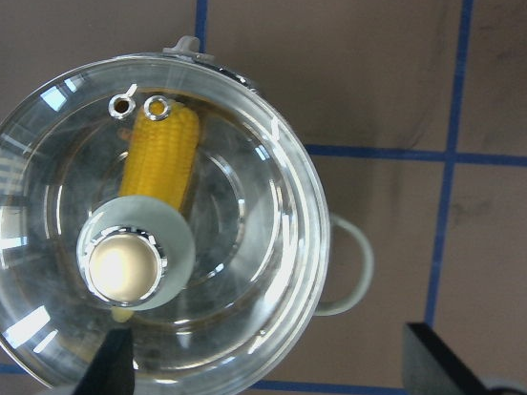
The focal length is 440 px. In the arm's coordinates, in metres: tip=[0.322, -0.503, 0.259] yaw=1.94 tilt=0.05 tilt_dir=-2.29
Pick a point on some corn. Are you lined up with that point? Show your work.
Corn: at (162, 147)
Where the gripper would land: (252, 228)
Error right in the picture: about -0.066 m
Error up in the picture: about 0.068 m
Picture right, in the arm's axes = (cos(yaw), sin(yaw)) = (cos(1.94), sin(1.94)) = (-0.361, 0.933)
Picture up, in the arm's axes = (-sin(yaw), cos(yaw)) = (-0.933, -0.361)
Move = error right * picture right + error up * picture up = -0.066 * (-0.361, 0.933) + 0.068 * (-0.933, -0.361) = (-0.040, -0.086) m
Target = tip + move = (0.322, -0.503) + (-0.040, -0.086) = (0.282, -0.589) m
Distance to move = sqrt((-0.040)^2 + (-0.086)^2) = 0.095 m
Lined up (within 0.02 m)? 0.095 >= 0.02, so no
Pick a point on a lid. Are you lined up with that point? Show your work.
Lid: at (225, 244)
Where the gripper would land: (252, 228)
Error right in the picture: about -0.024 m
Error up in the picture: about -0.017 m
Picture right, in the arm's axes = (cos(yaw), sin(yaw)) = (cos(1.94), sin(1.94)) = (-0.361, 0.933)
Picture up, in the arm's axes = (-sin(yaw), cos(yaw)) = (-0.933, -0.361)
Move = error right * picture right + error up * picture up = -0.024 * (-0.361, 0.933) + (-0.017) * (-0.933, -0.361) = (0.025, -0.016) m
Target = tip + move = (0.322, -0.503) + (0.025, -0.016) = (0.347, -0.519) m
Distance to move = sqrt(0.025^2 + (-0.016)^2) = 0.030 m
Lined up (within 0.02 m)? 0.030 >= 0.02, so no
